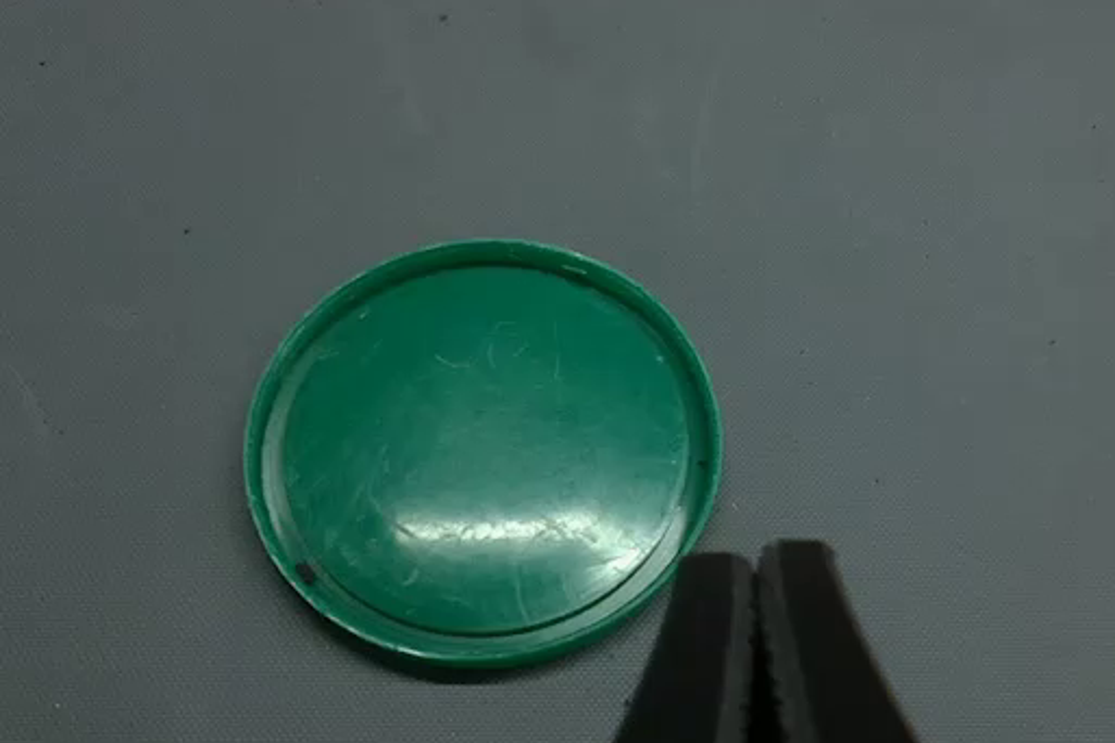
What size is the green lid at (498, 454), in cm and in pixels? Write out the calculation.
Physical size ~ 8.7 cm
Edge pixels: (246, 454), (718, 454)
Size in pixels = 718 - 246 = 472 px
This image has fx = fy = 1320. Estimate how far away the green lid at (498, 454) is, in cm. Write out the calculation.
Depth = focal length * physical size / size in pixels = 1320 * 8.7 / 472 = 24.3 cm
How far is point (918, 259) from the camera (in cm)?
28.7
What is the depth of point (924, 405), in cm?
26.8
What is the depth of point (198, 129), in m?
0.286
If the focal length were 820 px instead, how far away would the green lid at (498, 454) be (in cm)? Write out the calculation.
Depth = focal length * physical size / size in pixels = 820 * 8.7 / 472 = 15.1 cm
